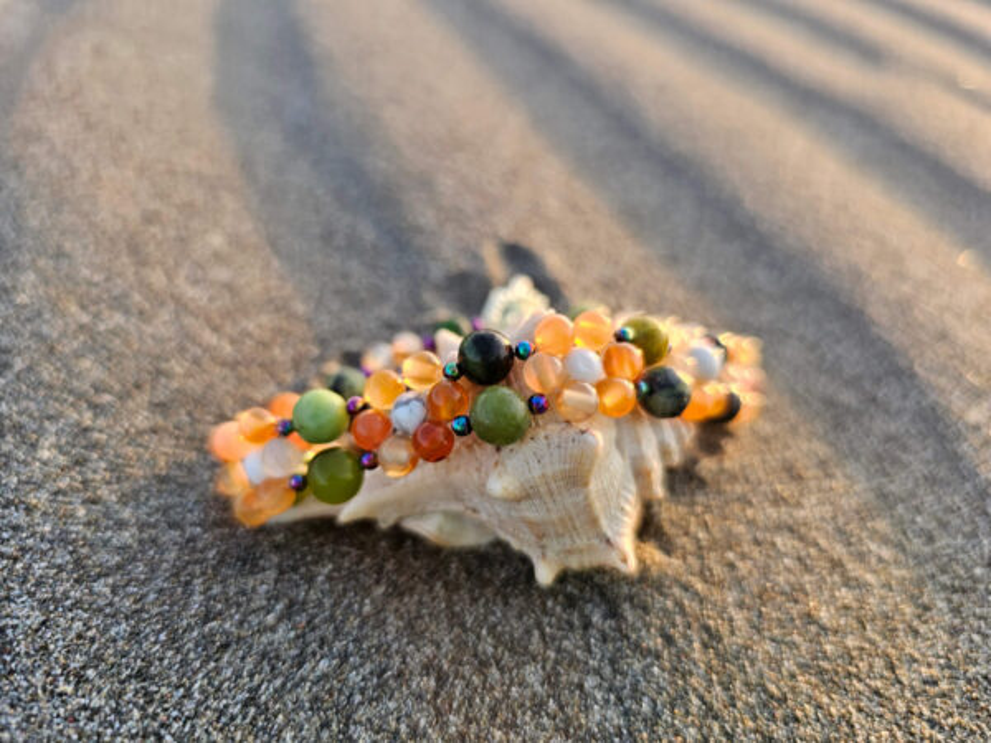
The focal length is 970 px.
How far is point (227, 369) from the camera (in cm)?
15.6
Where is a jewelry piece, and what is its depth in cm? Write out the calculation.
Pixel: (496, 430)
Edge pixels: (218, 474), (758, 390)
Apparent span = √((758 - 218)² + (474 - 390)²) = 546 px
Actual span ≈ 7.5 cm
Distance = focal length · actual span / apparent span = 970 · 7.5 / 546 = 13.3 cm
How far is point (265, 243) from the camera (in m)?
0.180
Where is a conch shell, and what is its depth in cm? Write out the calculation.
Pixel: (534, 484)
Edge pixels: (273, 520), (692, 454)
Apparent span = √((692 - 273)² + (520 - 454)²) = 424 px
Actual span ≈ 5.8 cm
Distance = focal length · actual span / apparent span = 970 · 5.8 / 424 = 13.3 cm
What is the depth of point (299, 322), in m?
0.168
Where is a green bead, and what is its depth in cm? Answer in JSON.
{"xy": [499, 416], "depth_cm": 12.6}
